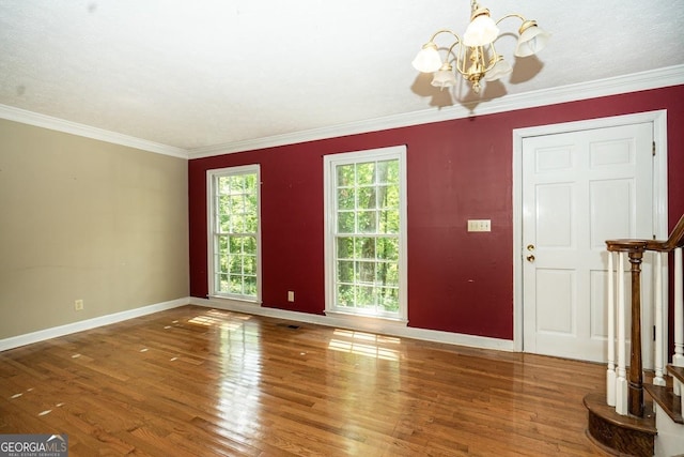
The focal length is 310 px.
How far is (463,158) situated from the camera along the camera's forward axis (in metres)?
3.42

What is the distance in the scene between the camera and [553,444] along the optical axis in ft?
6.07

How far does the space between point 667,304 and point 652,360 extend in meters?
0.51

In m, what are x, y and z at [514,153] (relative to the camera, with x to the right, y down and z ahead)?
(1.76, -0.76, 3.20)

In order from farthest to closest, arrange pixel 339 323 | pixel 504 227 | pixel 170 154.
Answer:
1. pixel 170 154
2. pixel 339 323
3. pixel 504 227

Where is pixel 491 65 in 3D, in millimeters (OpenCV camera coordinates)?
(741, -807, 1555)

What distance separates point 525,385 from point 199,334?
345 cm

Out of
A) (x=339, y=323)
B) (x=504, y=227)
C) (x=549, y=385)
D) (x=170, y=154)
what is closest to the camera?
(x=549, y=385)

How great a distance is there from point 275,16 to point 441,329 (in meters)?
3.30

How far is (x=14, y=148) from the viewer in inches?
135

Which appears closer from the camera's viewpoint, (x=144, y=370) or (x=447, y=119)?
(x=144, y=370)

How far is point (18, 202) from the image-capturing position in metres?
3.45

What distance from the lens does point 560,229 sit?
3.06 metres

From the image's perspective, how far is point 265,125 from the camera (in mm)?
4012

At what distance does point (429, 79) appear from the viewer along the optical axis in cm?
278

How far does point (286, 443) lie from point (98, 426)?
1278 mm

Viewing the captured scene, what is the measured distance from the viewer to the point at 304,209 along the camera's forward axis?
436cm

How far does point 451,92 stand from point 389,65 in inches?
33.6

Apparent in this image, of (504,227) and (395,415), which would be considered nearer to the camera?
(395,415)

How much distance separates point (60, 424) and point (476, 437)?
2.69 meters

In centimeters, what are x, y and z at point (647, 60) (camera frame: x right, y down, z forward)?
(240, -132, 246)

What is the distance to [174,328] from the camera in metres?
4.05

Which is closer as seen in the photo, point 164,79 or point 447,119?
point 164,79
